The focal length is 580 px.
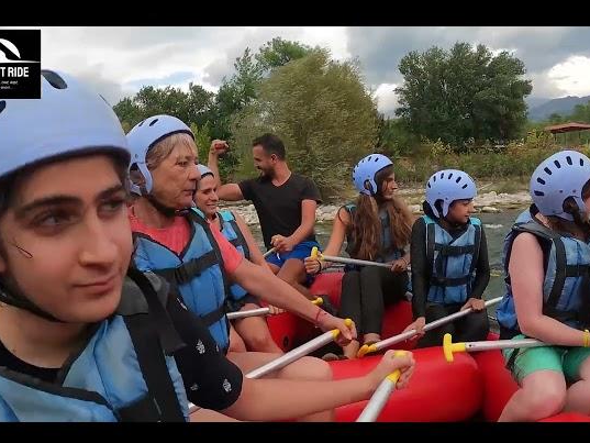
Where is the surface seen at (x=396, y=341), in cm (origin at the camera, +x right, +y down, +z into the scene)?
(50, 59, 282)

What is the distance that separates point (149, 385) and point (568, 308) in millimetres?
1714

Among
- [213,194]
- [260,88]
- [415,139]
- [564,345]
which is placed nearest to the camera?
[564,345]

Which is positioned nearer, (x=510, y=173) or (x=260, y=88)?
(x=510, y=173)

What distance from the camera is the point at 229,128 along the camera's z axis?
19846 millimetres

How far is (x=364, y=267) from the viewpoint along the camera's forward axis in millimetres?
3483

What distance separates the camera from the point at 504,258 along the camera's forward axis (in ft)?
7.34

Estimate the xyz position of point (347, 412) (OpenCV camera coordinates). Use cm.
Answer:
(20, 71, 215)

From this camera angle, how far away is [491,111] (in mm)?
21750

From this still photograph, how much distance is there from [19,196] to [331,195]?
13719 mm

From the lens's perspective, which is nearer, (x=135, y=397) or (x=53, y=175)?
(x=53, y=175)

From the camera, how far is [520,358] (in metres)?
2.07

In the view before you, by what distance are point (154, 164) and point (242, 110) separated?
18369mm

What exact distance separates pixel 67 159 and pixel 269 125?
1523cm

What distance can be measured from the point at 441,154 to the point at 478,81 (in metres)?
5.54

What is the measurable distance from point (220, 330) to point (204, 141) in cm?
1540

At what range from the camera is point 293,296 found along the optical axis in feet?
6.36

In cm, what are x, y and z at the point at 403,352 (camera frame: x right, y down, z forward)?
(26, 31, 137)

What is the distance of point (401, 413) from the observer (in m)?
2.29

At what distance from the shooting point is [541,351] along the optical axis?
2020 mm

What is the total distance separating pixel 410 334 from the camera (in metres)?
2.85

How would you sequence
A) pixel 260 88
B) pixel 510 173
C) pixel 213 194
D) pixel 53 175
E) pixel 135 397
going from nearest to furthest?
pixel 53 175 < pixel 135 397 < pixel 213 194 < pixel 510 173 < pixel 260 88

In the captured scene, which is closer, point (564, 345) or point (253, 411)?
point (253, 411)
